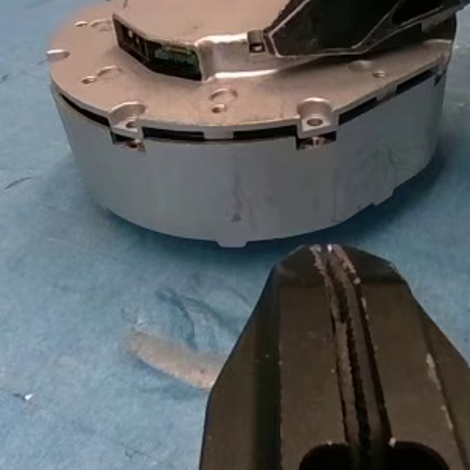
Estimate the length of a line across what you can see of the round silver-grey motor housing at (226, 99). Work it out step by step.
Real size ≈ 8.2 cm
Edge pixels: (66, 130), (448, 58)
Size in the image = √((448 - 66)² + (130 - 58)²) = 389 px
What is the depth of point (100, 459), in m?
0.101
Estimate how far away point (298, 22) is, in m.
0.113
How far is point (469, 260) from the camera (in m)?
0.134
